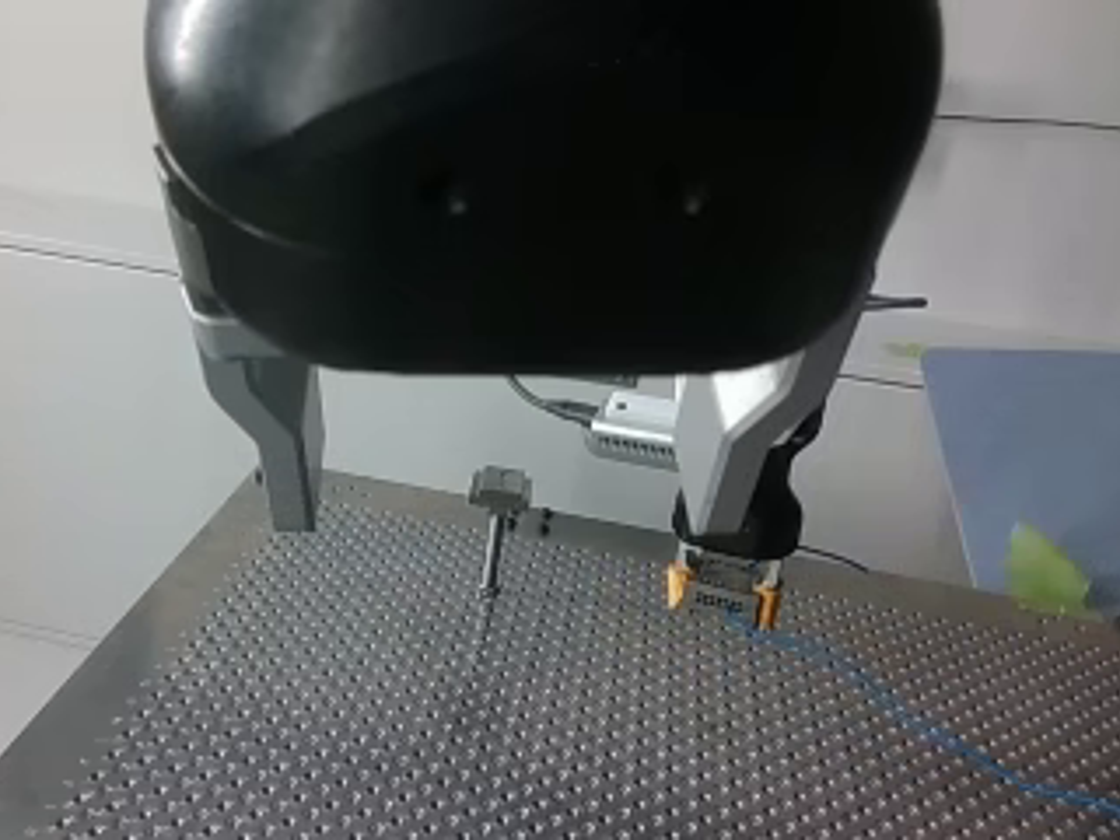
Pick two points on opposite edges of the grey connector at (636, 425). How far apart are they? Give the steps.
Actual size ≈ 3.6 cm
Opposite edges: (630, 459), (643, 394)
Size in pixels = √((643 - 630)² + (459 - 394)²) = 66 px
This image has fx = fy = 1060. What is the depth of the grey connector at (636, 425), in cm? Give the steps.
Depth = focal length × actual size / size in pixels = 1060 × 3.6 / 66 = 57.8 cm
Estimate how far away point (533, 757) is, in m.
0.689
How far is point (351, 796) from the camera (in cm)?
64.3
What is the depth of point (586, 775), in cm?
68.0
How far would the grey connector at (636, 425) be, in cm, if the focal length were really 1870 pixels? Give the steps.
Depth = focal length × actual size / size in pixels = 1870 × 3.6 / 66 = 102.0 cm
